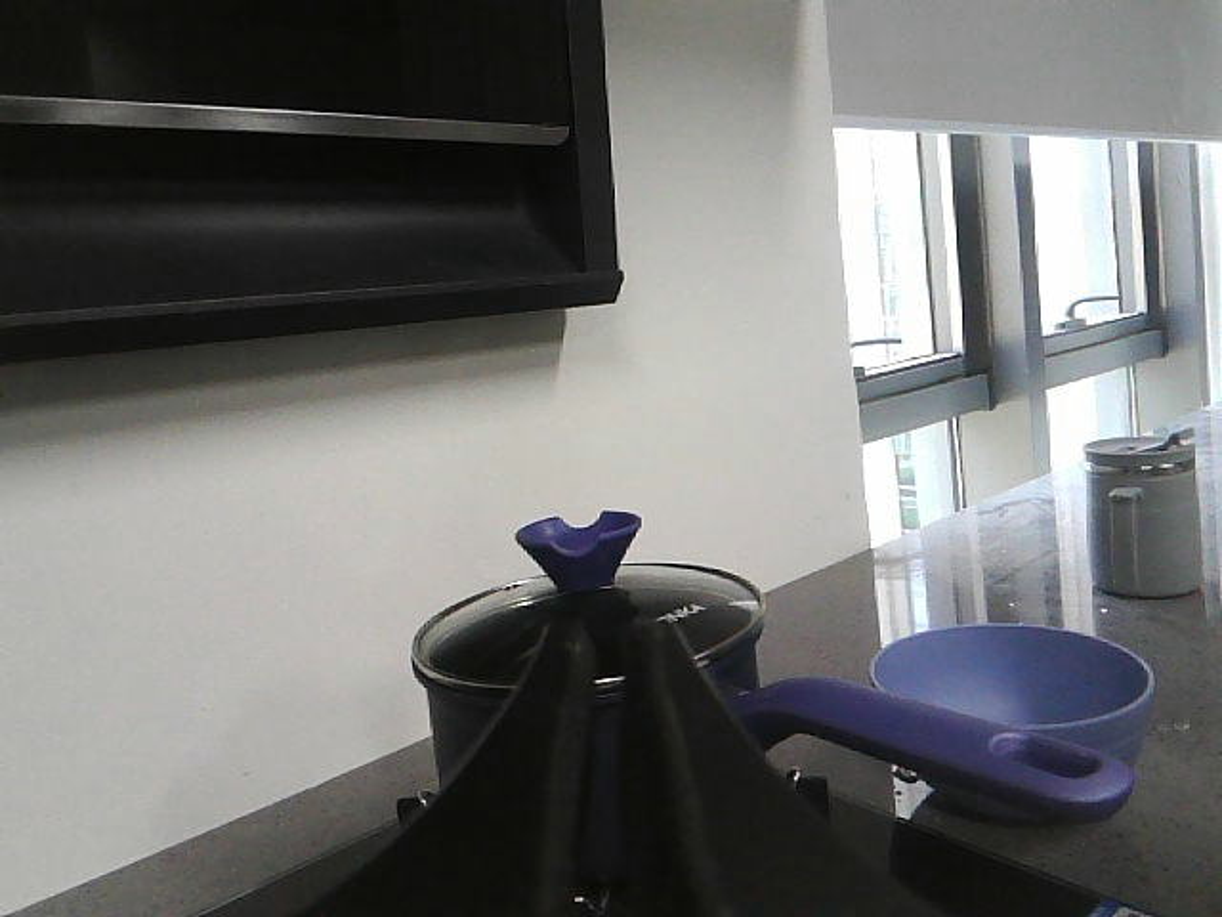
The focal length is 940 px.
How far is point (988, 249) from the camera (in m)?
1.748
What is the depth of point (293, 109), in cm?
58.3
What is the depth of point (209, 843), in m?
0.576
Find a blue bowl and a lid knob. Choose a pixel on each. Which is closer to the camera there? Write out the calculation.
Blue bowl: at (1072, 686), depth ≈ 57.8 cm
Lid knob: at (579, 558), depth ≈ 41.9 cm
Comparison: 41.9 < 57.8
Closer to the camera: lid knob
